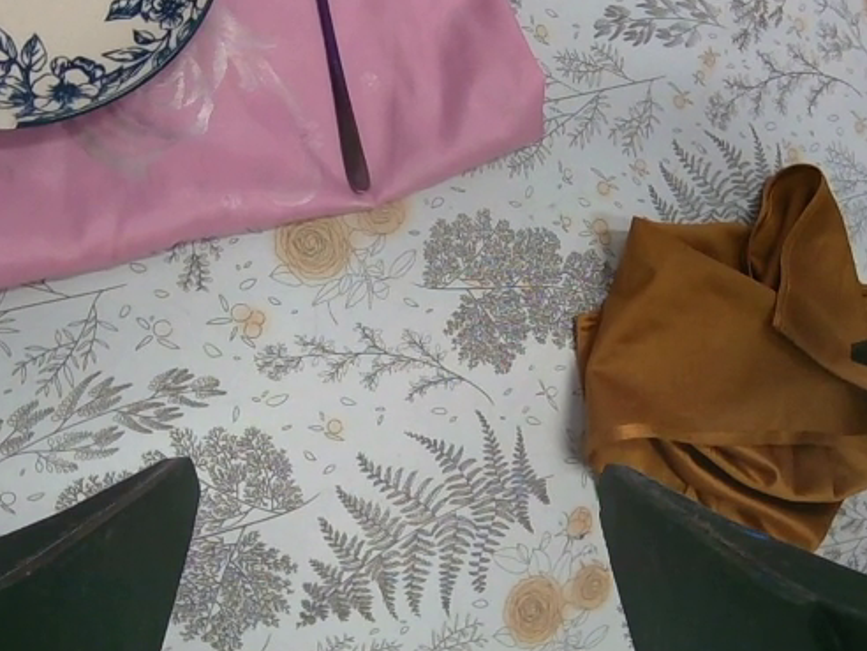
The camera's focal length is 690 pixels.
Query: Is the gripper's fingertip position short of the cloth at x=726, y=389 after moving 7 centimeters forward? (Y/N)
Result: Y.
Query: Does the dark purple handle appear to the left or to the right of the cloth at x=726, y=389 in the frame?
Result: Left.
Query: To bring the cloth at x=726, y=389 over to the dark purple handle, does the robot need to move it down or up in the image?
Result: Up.
